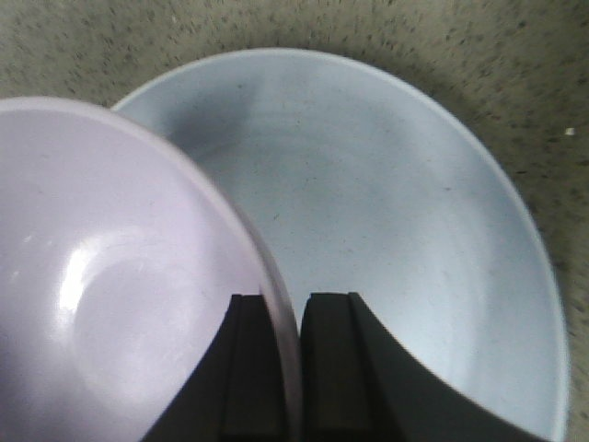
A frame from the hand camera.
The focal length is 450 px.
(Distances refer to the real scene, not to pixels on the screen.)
### Tell me the distance between the spot at pixel column 128, row 384 and the spot at pixel column 346, row 152.
11.8 cm.

### Under 44 cm from the camera, the spot at pixel column 12, row 91? Answer yes or no.
Yes.

### In three-dimensional space, how far apart are the spot at pixel column 381, row 60 and the spot at pixel column 12, row 91?
21.1 cm.

### Say whether the spot at pixel column 368, row 236 is located less than 10 cm from the camera that shot this. Answer yes or no.
No.

### So how far away from us is the spot at pixel column 346, row 152 in this picture?
18.7 cm.

### Tell me how far into the scene the spot at pixel column 13, row 29 sits, measured from the camera.
27.4 cm.

